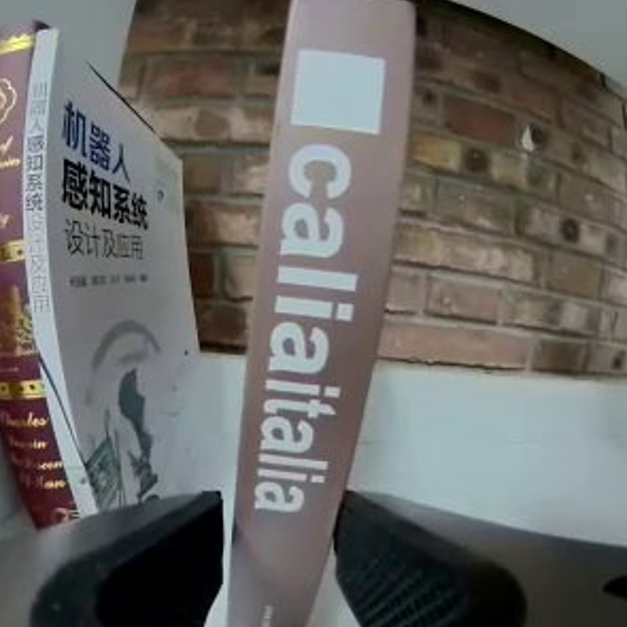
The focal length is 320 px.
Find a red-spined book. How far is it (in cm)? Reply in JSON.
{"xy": [5, 298], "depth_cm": 11.2}
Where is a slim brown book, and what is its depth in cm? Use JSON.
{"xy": [302, 319], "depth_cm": 7.5}
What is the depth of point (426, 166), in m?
0.338
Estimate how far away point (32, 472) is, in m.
0.128
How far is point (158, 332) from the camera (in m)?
0.214
